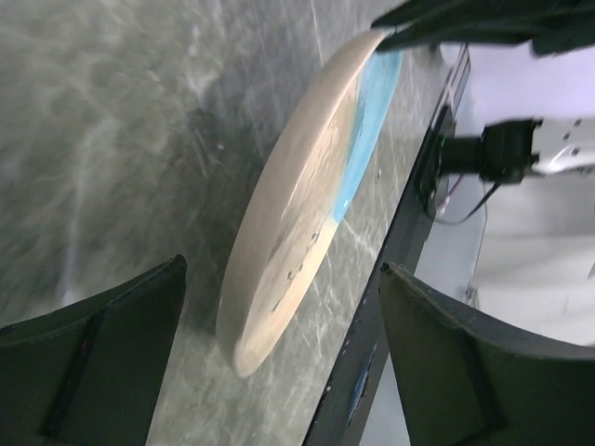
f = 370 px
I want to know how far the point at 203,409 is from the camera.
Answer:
approx. 0.236 meters
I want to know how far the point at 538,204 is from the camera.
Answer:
approx. 1.146 meters
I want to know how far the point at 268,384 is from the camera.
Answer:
approx. 0.289 meters
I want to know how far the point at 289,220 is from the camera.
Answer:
approx. 0.145 meters
